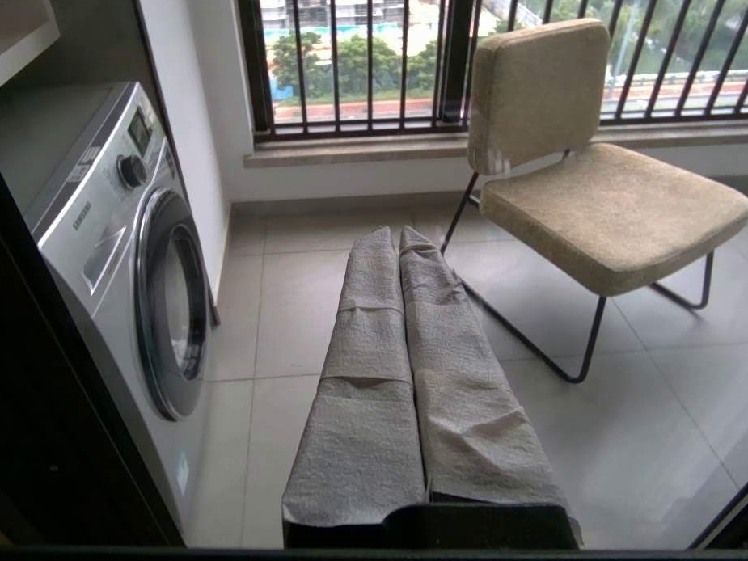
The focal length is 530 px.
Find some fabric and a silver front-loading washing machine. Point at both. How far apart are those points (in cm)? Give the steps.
Fabric: pixel (621, 216), depth ≈ 142.4 cm
Silver front-loading washing machine: pixel (75, 139), depth ≈ 87.1 cm
Gap across the image ≈ 118.4 cm
Depth gap = 142.4 - 87.1 = 55.3 cm
Distance = √(gap across the image² + depth gap²) = √(118.4² + 55.3²) = 130.7 cm
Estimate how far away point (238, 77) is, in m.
1.787
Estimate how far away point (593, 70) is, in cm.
161.4
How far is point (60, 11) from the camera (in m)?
1.065
